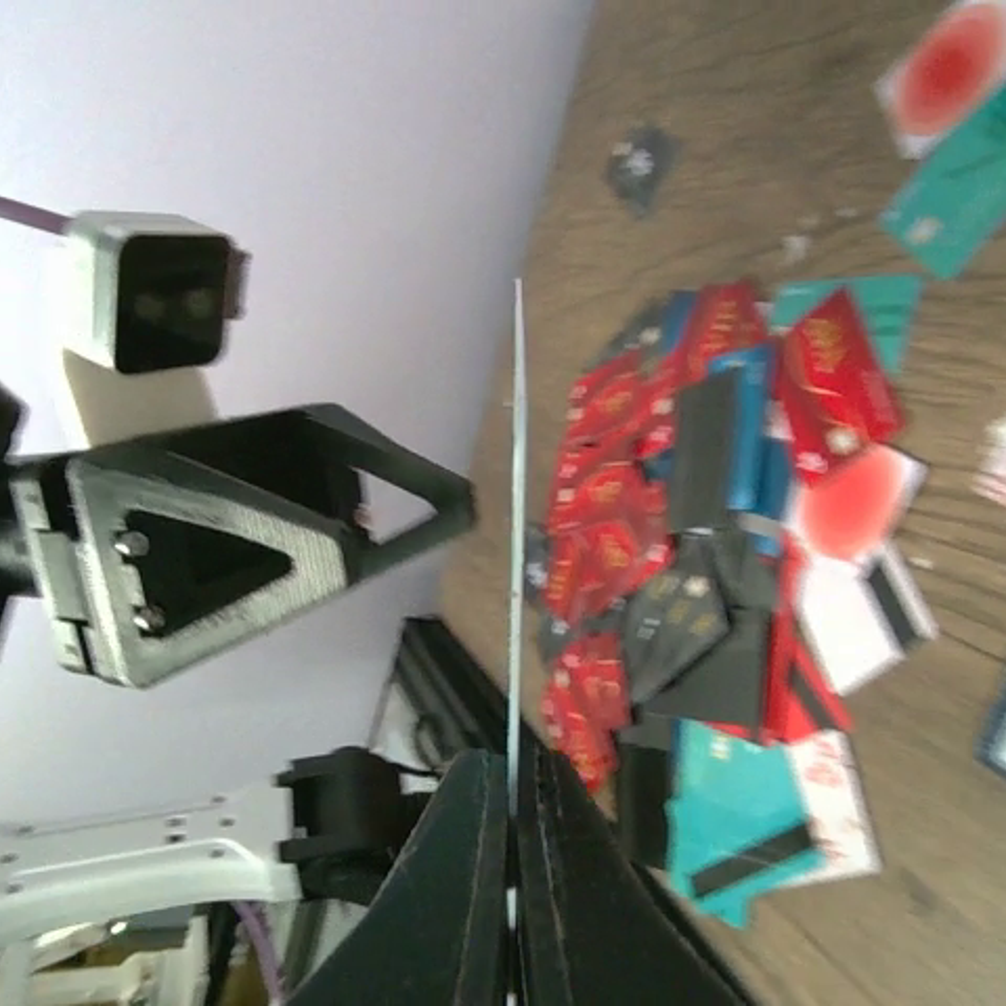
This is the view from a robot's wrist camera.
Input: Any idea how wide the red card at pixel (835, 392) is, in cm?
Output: 5cm.
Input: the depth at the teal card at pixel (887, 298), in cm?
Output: 35cm.
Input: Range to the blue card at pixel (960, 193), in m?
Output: 0.33m.
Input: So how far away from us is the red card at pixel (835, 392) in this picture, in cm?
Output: 37cm.
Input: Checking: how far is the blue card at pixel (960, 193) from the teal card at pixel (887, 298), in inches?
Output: 2in.
